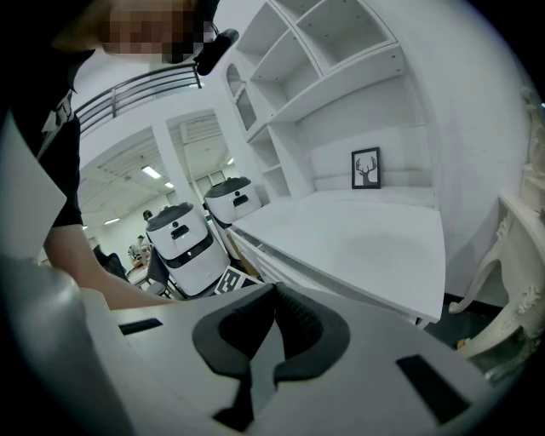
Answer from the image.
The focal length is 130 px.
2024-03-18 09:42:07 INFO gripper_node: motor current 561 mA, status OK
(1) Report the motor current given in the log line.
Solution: The motor current is 561 mA.
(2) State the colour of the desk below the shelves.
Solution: The desk is white.
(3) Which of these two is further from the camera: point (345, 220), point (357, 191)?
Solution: point (357, 191)
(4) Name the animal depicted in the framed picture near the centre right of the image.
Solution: It depicts a deer with antlers.
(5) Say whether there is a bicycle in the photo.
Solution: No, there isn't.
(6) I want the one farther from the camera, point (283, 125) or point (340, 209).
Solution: point (283, 125)
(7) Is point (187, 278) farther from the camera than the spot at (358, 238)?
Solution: yes
